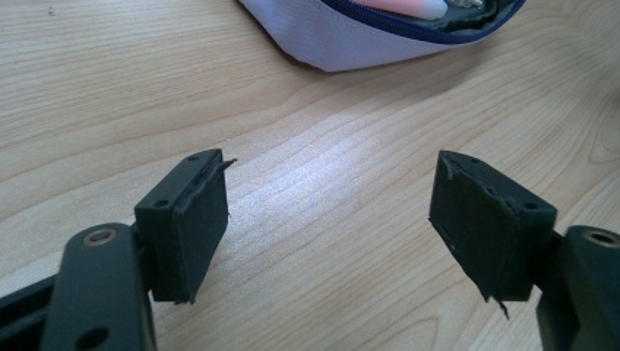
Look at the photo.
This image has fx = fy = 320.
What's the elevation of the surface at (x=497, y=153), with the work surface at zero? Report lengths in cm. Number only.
0.0
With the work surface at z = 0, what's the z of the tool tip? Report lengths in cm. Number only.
2.8
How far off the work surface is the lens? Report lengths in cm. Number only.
12.2
